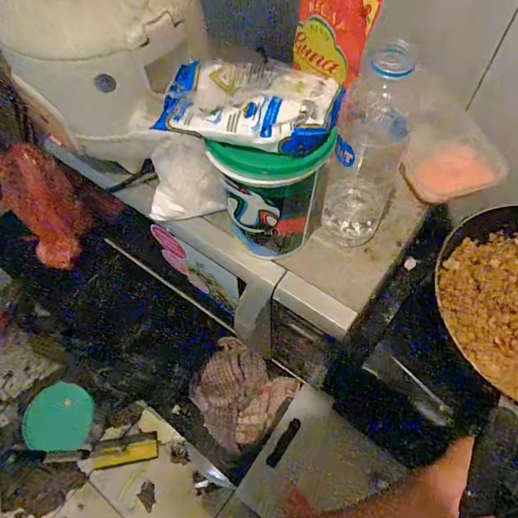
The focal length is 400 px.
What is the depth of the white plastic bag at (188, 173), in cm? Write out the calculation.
Edge pixels: (188, 135), (188, 218)
Actual size ≈ 9.1 cm
Size in pixels = 218 − 135 = 83 px
Depth = focal length × actual size / size in pixels = 400 × 9.1 / 83 = 43.9 cm
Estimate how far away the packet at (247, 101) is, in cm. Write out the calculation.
Edge pixels: (168, 87), (337, 120)
Actual size ≈ 13.5 cm
Size in pixels = √((337 − 168)² + (120 − 87)²) = 172 px
Depth = focal length × actual size / size in pixels = 400 × 13.5 / 172 = 31.4 cm
